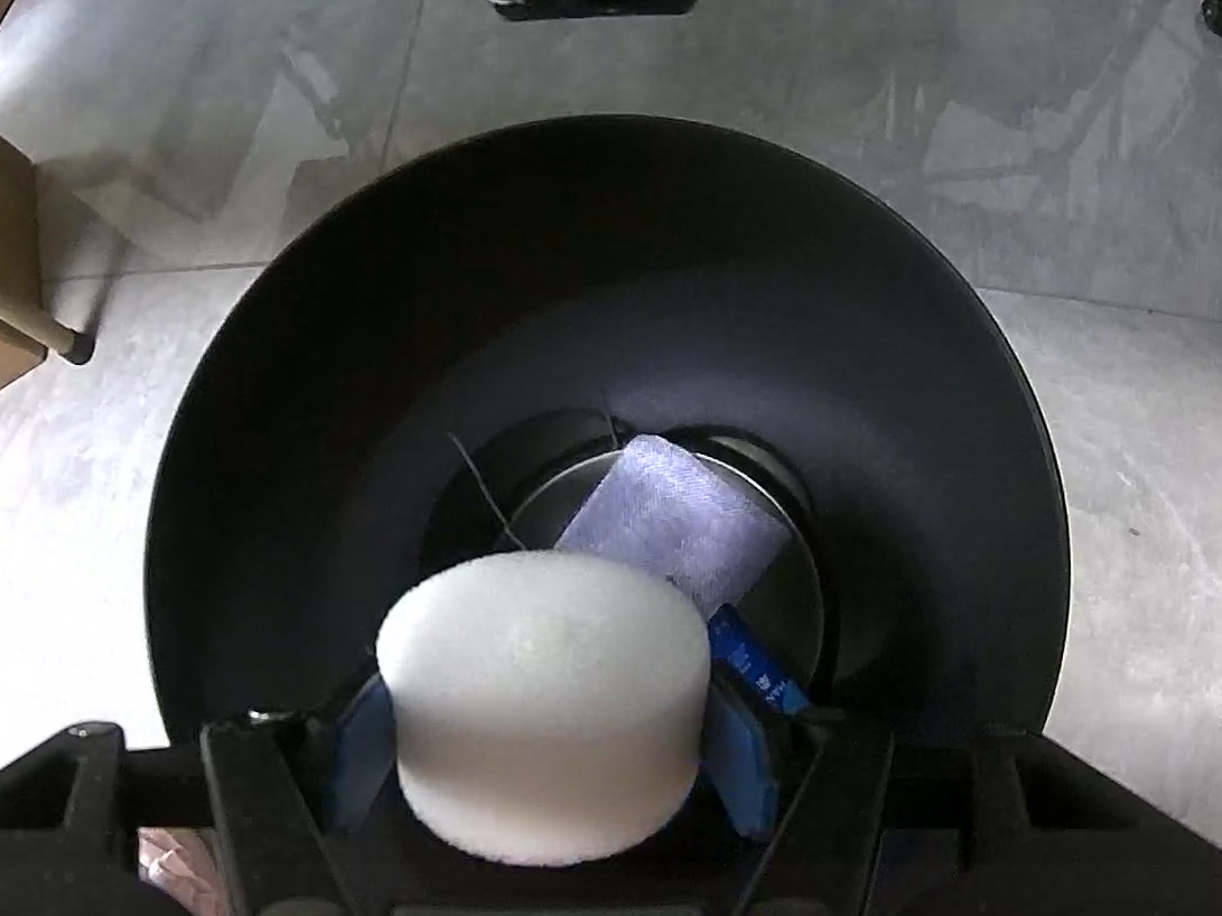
The distance from the camera to the white foam cylinder at (550, 680) comes out to 0.112 metres.
Measured across, the white foam cylinder at (550, 680) comes to 0.045 metres.
